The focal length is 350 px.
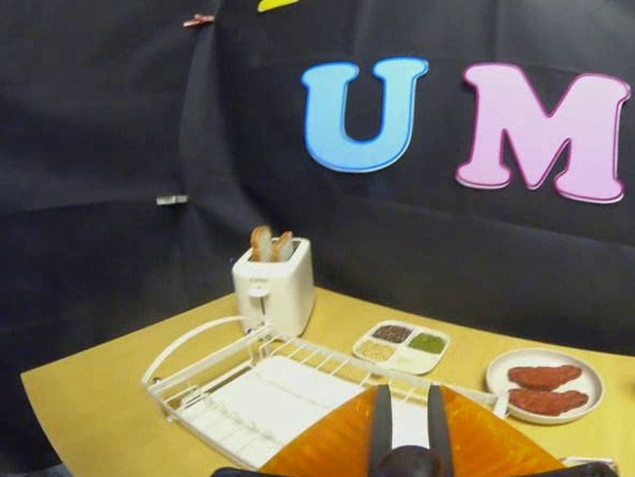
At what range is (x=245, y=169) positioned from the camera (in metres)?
0.999

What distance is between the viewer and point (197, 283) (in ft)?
3.726

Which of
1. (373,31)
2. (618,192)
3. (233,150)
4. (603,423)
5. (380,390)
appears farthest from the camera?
(233,150)

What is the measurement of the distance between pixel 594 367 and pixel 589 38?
2.551 feet

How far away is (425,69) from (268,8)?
0.590 metres

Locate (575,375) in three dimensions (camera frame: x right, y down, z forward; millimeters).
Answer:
(408, 267, 426)

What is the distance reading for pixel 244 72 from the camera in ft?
3.072

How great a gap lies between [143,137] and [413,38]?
79.8 cm

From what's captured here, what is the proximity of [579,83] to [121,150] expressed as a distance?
115.4 cm

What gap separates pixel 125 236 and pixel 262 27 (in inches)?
31.46

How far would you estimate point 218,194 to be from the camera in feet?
3.455

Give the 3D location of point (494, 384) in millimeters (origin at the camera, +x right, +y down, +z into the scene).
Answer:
(258, 263, 451)

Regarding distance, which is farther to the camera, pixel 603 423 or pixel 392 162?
pixel 392 162

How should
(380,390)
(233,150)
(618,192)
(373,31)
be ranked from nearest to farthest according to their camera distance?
(380,390), (618,192), (373,31), (233,150)

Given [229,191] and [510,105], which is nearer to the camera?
[510,105]

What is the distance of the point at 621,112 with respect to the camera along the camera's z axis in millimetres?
460

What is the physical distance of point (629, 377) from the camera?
1.302 ft

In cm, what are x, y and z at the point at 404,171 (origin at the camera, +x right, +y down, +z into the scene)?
(18.5, -17.0, 74.1)

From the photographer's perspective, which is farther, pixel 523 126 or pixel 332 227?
pixel 332 227

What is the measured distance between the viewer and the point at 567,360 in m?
0.469

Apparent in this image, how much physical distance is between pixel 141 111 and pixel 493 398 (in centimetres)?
113.3

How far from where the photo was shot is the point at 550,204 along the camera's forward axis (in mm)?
585

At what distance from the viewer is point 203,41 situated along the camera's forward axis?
967mm
